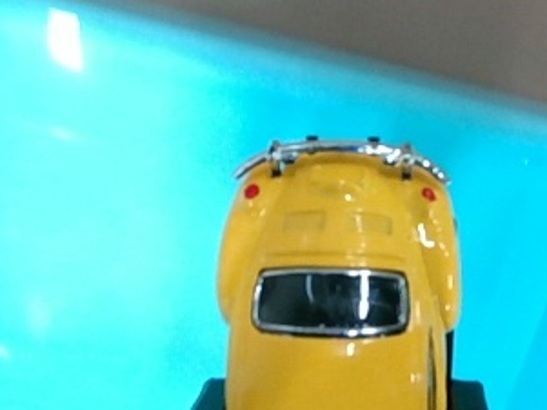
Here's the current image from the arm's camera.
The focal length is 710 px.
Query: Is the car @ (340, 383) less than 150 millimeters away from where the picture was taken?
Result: Yes.
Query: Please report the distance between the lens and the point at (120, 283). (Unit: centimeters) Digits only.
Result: 33.3
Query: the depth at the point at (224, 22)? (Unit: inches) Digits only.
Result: 11.5
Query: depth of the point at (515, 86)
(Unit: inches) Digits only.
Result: 12.2
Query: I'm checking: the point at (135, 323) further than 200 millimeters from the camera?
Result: Yes.
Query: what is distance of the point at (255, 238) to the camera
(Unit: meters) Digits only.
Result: 0.132
